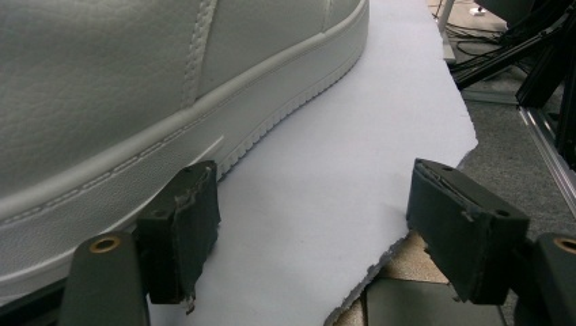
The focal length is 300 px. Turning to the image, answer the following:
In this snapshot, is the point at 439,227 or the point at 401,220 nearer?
the point at 439,227

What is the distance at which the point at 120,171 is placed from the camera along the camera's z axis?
2.93 inches

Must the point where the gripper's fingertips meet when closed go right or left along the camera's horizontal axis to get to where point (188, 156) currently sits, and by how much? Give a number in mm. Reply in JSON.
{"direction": "left", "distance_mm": 36}

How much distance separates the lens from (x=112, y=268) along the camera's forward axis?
0.163 feet

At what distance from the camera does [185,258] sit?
2.42 inches

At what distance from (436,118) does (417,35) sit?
0.095 metres

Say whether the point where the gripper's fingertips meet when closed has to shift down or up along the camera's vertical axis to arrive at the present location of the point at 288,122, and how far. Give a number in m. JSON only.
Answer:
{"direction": "up", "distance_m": 0.025}

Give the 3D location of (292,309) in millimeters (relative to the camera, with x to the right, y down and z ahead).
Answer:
(2, 42, 84)

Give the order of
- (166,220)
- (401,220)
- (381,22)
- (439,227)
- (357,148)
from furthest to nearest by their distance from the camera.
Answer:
(381,22) > (357,148) > (401,220) > (439,227) > (166,220)

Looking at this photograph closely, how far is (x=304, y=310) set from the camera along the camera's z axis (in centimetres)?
8.4

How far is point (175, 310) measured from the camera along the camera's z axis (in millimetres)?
75

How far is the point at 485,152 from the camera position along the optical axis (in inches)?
38.87

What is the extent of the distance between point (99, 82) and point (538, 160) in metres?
1.236

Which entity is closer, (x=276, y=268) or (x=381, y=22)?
(x=276, y=268)

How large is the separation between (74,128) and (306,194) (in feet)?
0.246

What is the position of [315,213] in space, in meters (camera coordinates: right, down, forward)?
(0.010, 0.018, 0.106)

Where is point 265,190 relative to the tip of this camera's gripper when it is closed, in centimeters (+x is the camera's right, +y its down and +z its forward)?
(-1.7, 0.4, 0.1)

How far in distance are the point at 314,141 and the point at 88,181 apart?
0.286 ft

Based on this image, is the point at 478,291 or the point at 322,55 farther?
the point at 322,55

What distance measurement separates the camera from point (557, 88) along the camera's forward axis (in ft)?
3.758

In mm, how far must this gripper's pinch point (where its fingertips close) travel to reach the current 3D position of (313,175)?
7

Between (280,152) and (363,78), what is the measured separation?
2.97 inches

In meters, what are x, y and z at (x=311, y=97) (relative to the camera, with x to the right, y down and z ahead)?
(0.012, -0.033, 0.148)

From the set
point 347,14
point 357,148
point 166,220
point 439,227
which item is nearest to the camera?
point 166,220

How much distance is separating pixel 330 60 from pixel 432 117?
57 mm

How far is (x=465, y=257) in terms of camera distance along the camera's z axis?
0.069m

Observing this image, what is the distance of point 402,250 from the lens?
108 mm
